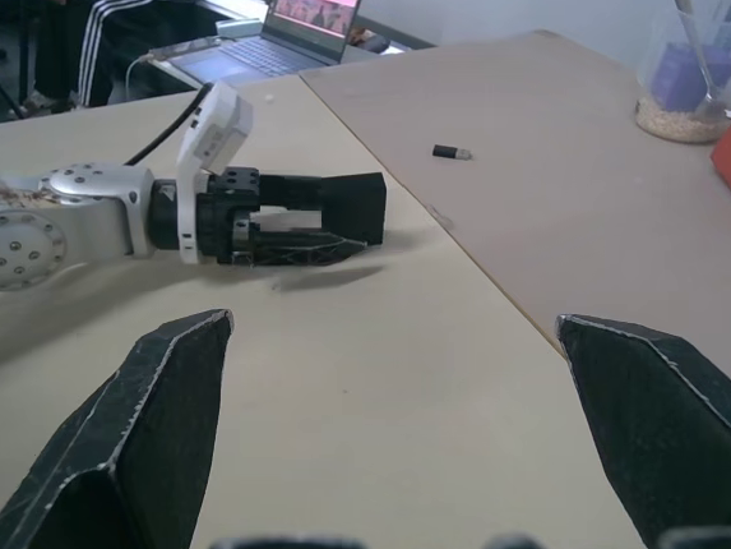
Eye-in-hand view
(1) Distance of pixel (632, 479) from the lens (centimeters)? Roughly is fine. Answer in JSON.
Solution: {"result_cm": 8}
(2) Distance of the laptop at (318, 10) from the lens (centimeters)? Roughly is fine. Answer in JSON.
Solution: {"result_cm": 102}
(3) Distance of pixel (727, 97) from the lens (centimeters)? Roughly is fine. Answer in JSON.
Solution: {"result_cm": 49}
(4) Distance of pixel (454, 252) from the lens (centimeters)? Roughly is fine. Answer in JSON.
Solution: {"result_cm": 36}
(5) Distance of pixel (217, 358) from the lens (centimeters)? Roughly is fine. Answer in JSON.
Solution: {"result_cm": 9}
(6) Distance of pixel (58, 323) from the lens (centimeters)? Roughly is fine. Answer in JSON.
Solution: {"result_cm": 30}
